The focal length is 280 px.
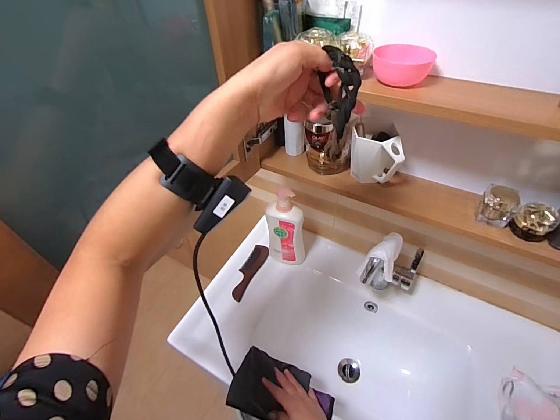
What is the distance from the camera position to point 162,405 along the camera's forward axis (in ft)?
4.31

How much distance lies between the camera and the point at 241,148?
0.55m

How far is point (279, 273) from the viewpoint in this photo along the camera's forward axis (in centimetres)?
82.1

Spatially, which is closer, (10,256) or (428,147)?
(10,256)

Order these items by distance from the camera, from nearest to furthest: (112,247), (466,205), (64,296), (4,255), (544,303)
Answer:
(64,296) → (112,247) → (4,255) → (466,205) → (544,303)

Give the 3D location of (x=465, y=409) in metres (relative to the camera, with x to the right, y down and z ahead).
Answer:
(0.401, 0.433, 0.629)

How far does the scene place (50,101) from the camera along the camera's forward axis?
38.8cm

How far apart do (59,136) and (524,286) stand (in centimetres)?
95.8

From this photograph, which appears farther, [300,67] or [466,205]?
[466,205]

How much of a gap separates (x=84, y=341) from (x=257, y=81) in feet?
0.84

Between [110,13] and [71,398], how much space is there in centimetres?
86.8

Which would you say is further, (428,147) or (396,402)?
(396,402)

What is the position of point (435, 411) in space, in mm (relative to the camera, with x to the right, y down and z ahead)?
(355, 459, 663)

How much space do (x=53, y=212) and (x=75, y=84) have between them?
19.3 centimetres

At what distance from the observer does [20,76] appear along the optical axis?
0.59 m

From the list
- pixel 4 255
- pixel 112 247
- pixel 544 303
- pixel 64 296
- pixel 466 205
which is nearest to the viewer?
pixel 64 296

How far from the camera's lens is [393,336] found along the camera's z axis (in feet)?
2.58

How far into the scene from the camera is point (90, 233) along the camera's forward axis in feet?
0.90

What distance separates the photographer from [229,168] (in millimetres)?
544

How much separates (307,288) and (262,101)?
0.68 meters

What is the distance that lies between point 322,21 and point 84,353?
0.53 m

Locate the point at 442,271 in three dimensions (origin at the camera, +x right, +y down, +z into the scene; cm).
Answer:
(42.9, 16.1, 75.4)

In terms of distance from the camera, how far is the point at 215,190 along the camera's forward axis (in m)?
0.30
